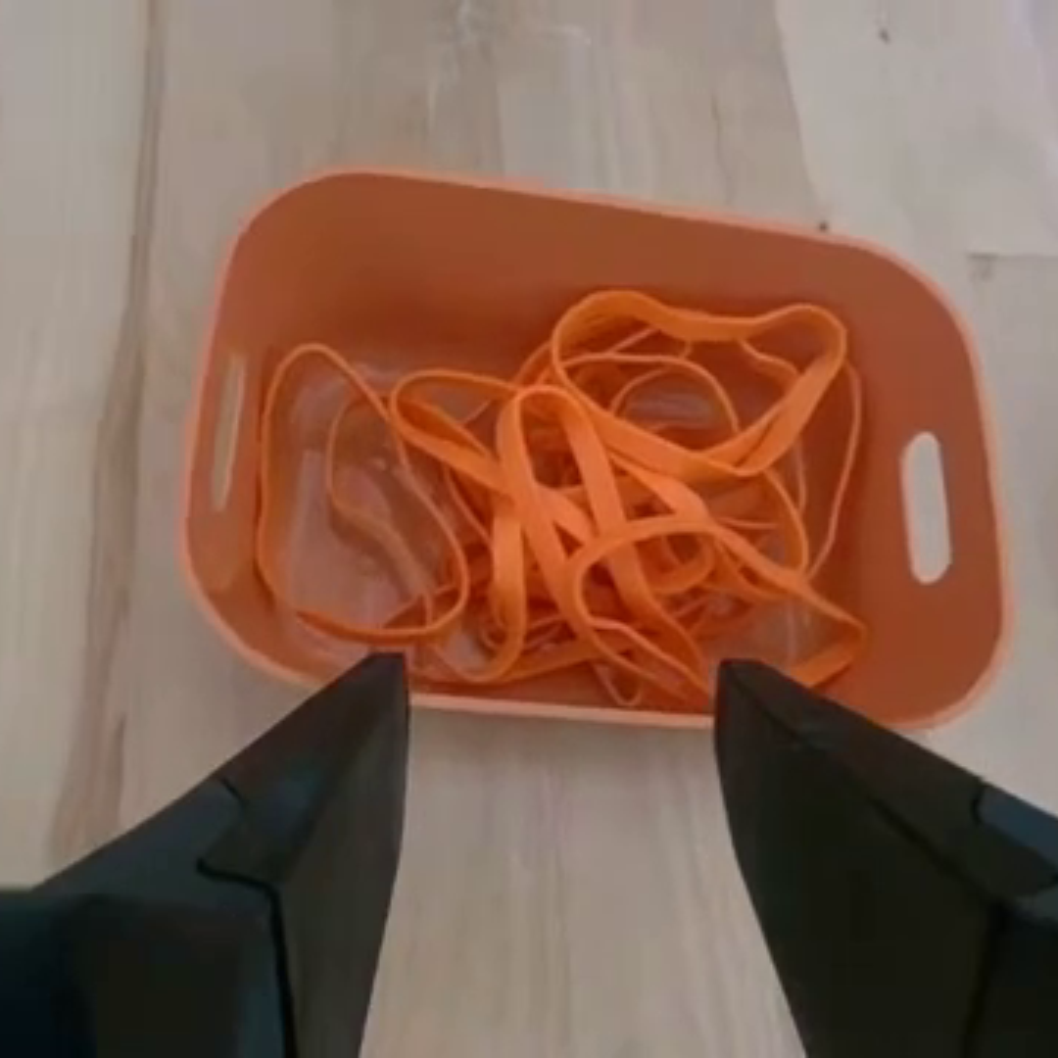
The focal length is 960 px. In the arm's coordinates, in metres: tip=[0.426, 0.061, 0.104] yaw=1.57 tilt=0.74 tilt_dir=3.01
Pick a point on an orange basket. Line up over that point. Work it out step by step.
Orange basket: pixel (418, 268)
Going straight down, the gripper lands at: (467, 797)
Error right in the picture ≈ -0.016 m
Error up in the picture ≈ 0.108 m
Picture right, in the arm's axes = (cos(yaw), sin(yaw)) = (cos(1.57), sin(1.57)) = (0.001, 1.000)
Picture up, in the arm's axes = (-sin(yaw), cos(yaw)) = (-1.000, 0.001)
Move = error right · picture right + error up · picture up = -0.016 · (0.001, 1.000) + 0.108 · (-1.000, 0.001) = (-0.108, -0.016) m
New position = tip + move = (0.426, 0.061) + (-0.108, -0.016) = (0.318, 0.045) m
Length of the move = √((-0.108)² + (-0.016)²) = 0.109 m
Lined up before moving (within 0.02 m)? 0.109 ≥ 0.02, so no
